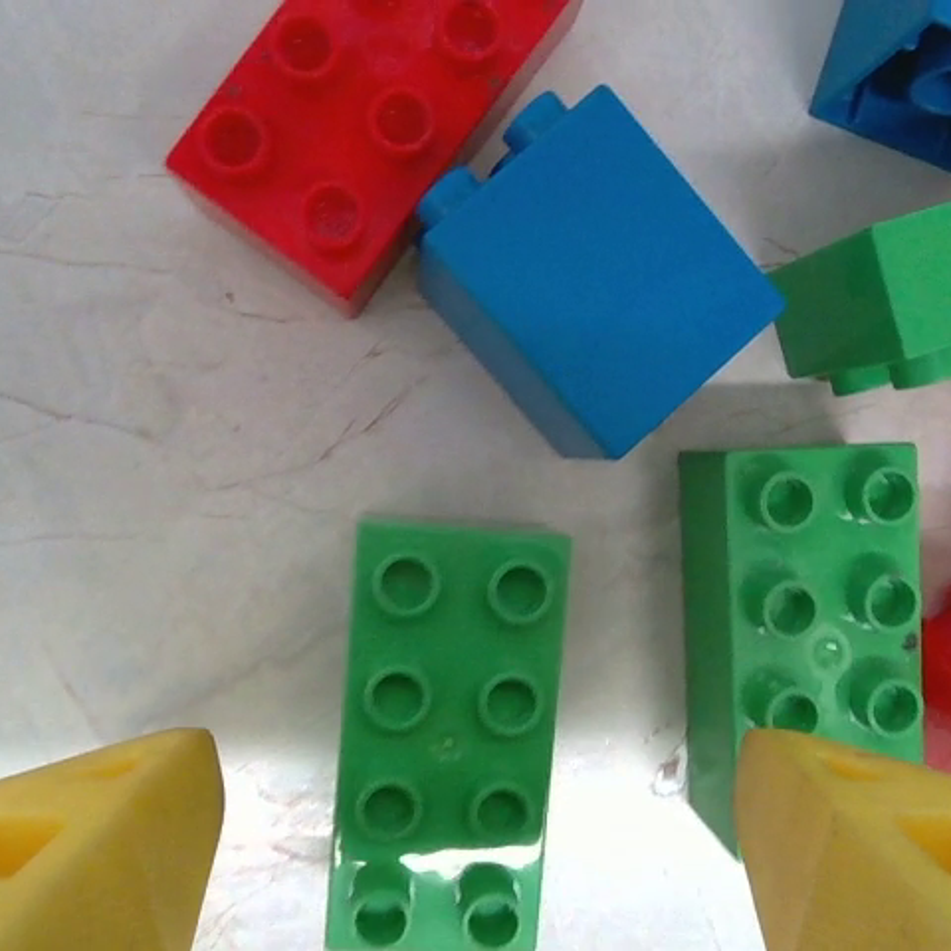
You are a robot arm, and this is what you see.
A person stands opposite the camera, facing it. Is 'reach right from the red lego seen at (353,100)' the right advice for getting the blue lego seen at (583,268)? no
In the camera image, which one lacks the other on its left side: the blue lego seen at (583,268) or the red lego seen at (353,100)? the red lego
